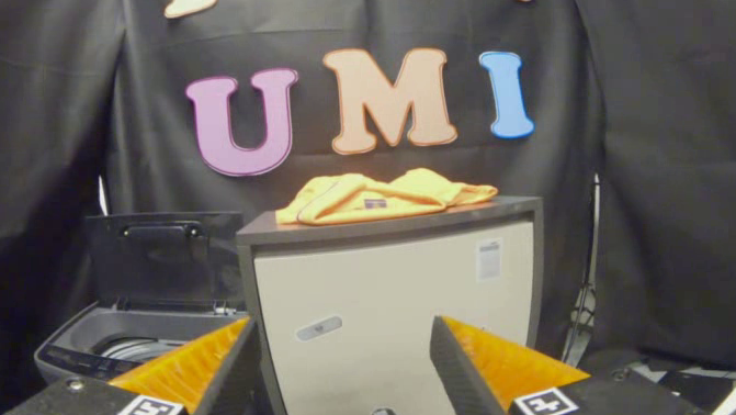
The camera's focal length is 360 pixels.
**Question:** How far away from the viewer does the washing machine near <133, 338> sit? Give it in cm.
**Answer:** 59.6 cm.

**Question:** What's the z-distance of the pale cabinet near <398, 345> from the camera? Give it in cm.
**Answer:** 40.9 cm.

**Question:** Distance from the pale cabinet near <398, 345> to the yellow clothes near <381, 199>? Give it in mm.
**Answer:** 208 mm.

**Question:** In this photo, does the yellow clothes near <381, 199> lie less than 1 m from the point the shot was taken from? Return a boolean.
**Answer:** True

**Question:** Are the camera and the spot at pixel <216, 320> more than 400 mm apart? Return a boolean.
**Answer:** True

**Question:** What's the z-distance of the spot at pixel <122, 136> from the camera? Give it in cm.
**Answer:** 73.9 cm.

